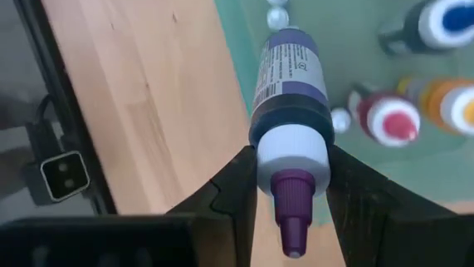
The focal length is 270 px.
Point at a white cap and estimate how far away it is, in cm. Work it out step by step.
Pixel: (277, 13)
Edges: (267, 18), (288, 18)
Apparent size = 288 − 267 = 21 px
True size ≈ 1.7 cm
Distance from the camera = focal length × true size / apparent size = 270 × 1.7 / 21 = 21.9 cm
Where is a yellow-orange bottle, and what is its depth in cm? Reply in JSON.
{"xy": [461, 104], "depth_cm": 14.9}
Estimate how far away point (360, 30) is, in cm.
23.7
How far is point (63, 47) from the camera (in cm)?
28.9
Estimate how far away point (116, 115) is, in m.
0.295
